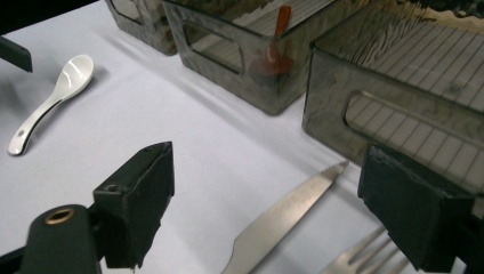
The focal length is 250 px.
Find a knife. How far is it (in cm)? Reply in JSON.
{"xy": [260, 236], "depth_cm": 15.4}
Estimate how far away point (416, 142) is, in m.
0.188
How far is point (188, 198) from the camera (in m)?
0.181
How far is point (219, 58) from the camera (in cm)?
29.5
